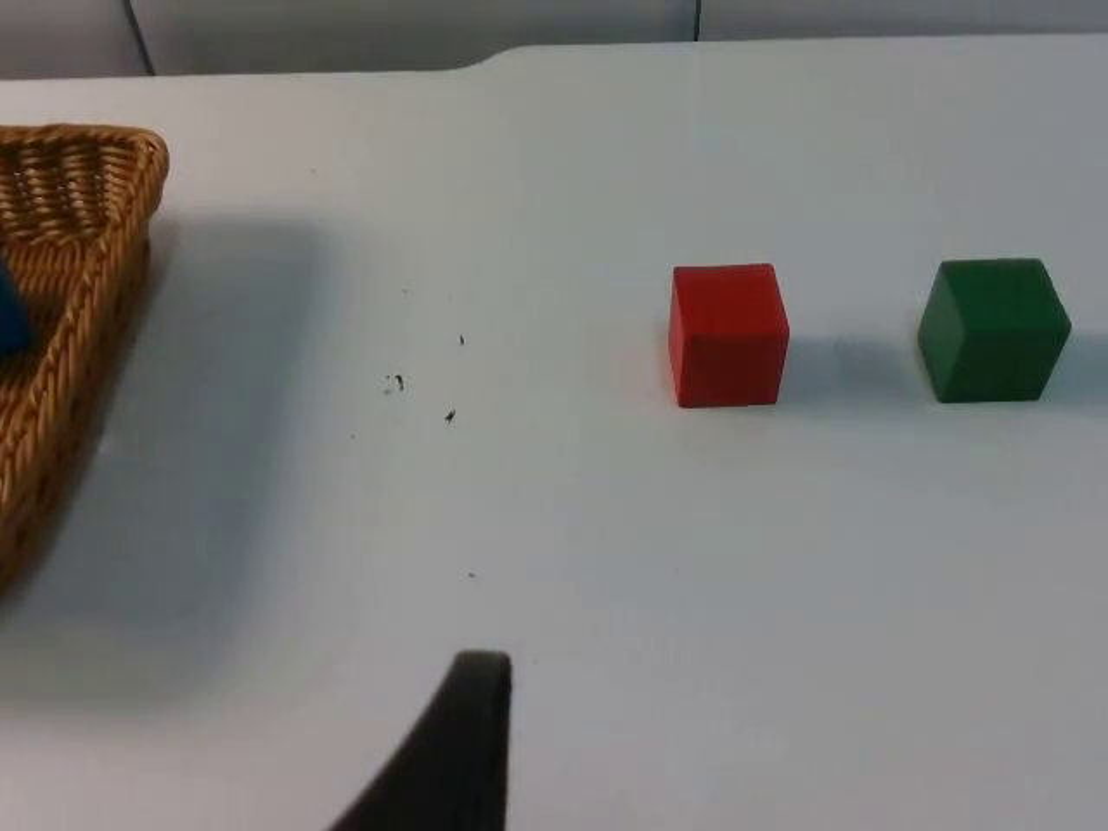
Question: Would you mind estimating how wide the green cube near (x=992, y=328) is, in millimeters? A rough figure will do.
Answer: 76

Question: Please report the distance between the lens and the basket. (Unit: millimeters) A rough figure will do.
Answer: 469

